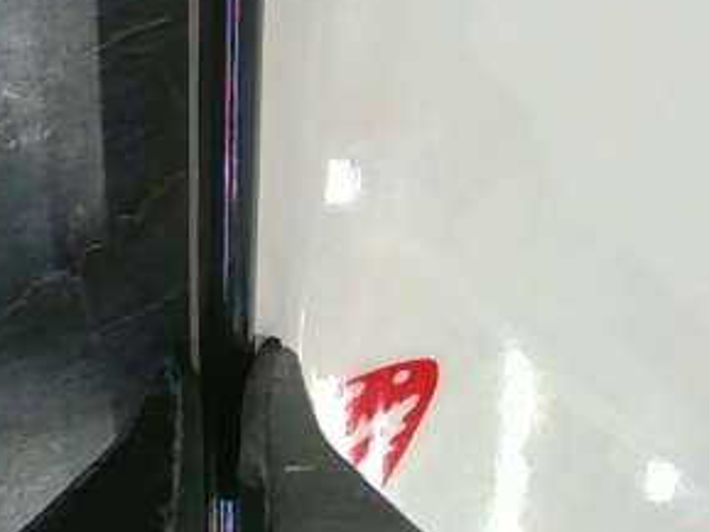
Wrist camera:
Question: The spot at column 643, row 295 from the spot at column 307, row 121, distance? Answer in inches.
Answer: 3.6

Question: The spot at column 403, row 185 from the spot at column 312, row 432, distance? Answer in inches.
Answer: 2.1

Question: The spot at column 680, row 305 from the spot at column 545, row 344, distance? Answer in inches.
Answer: 1.4

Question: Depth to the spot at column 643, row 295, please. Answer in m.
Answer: 0.208

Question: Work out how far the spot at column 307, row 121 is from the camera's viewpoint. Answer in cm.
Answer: 14.4

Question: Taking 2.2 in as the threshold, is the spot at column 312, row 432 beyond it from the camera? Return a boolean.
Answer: true

